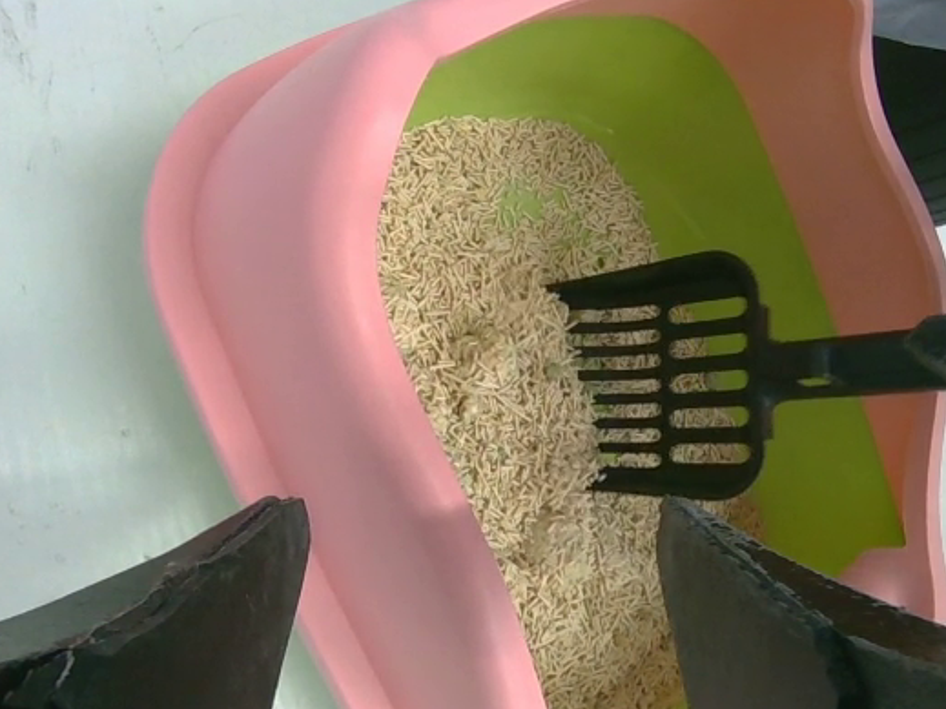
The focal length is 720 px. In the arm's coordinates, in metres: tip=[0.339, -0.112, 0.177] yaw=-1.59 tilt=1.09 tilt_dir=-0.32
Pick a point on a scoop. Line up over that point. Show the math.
Scoop: pixel (668, 372)
Spot straight below the gripper: (443, 511)
Offset right in the image ≈ 0.148 m
Offset up in the image ≈ 0.064 m
Image right, in the arm's axes = (cos(yaw), sin(yaw)) = (cos(-1.59), sin(-1.59)) = (-0.019, -1.000)
Image up, in the arm's axes = (-sin(yaw), cos(yaw)) = (1.000, -0.019)
Move = offset right × image right + offset up × image up = 0.148 × (-0.019, -1.000) + 0.064 × (1.000, -0.019) = (0.061, -0.149) m
Target = tip + move = (0.339, -0.112) + (0.061, -0.149) = (0.400, -0.261) m
Length of the move = √(0.061² + (-0.149)²) = 0.161 m
Lined up before the move (within 0.02 m)? 0.161 ≥ 0.02, so no
